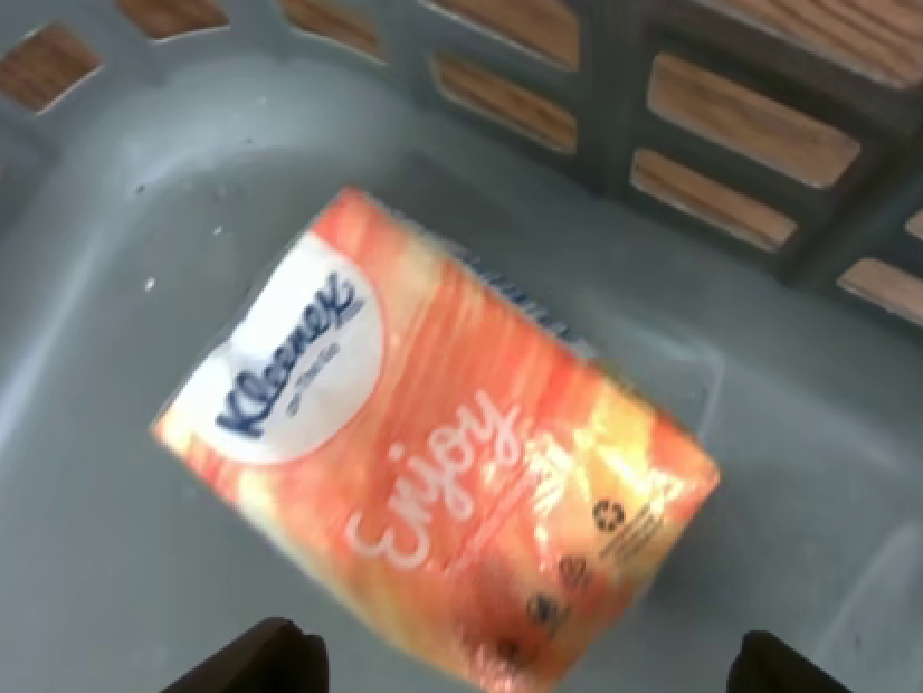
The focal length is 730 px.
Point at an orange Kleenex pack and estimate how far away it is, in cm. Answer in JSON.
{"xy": [450, 466], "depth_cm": 10.7}
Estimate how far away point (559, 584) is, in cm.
10.6
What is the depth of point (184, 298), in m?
0.143
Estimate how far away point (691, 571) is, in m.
0.128
